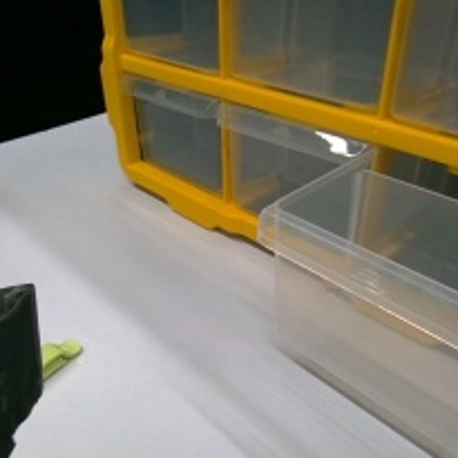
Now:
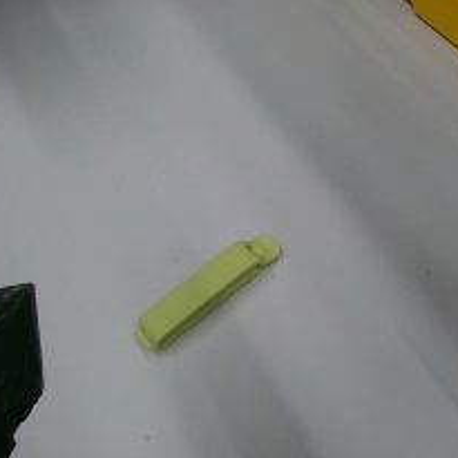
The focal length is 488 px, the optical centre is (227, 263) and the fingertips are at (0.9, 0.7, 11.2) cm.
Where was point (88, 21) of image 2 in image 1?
out of view
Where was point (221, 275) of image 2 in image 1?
[45, 360]
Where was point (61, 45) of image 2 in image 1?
out of view
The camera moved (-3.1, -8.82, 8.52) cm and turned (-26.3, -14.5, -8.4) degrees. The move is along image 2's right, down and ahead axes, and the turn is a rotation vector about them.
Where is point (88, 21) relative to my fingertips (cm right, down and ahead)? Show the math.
Match in image 1: out of view, so can't triangulate
Depth ≈ 30.3 cm
Right of the camera ≈ -8.7 cm
Down from the camera ≈ -15.2 cm
Offset = (right, down, depth) - fingertips = (-8.7, -15.2, 30.3) - (0.9, 0.7, 11.2) = (-9.6, -15.9, 19.1) cm
If I closed now, would that point be between the fingertips? no
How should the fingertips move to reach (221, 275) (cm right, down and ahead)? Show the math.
Match in image 1: (45, 360)
Lens distortion: small
With the camera's turn undone = (45, 360) rotated by (26.3, 14.5, 8.4) degrees = (180, 114)
Disparity in y = 114 - 275 = -161 px
Pixels from centre = 114 - 263 = -149 px
Depth = (focal length × move down - pixels from centre × move ahead) / disparity = (488 × (-8.82) - (-149) × 8.52) / (-161) = (-4304.16 - (-1269.48)) / (-161) = -3034.68 / (-161) = 18.8 cm
Right of the camera = (x - centre x) × depth / focal length = (221 - 227) × 18.8 / 488 = -0.2 cm
Down from the camera = (y - centre y) × depth / focal length = (275 - 263) × 18.8 / 488 = 0.5 cm
Offset = (right, down, depth) - fingertips = (-0.2, 0.5, 18.8) - (0.9, 0.7, 11.2) = (-1.1, -0.2, 7.6) cm
If I closed now, would that point be between the fingertips? no
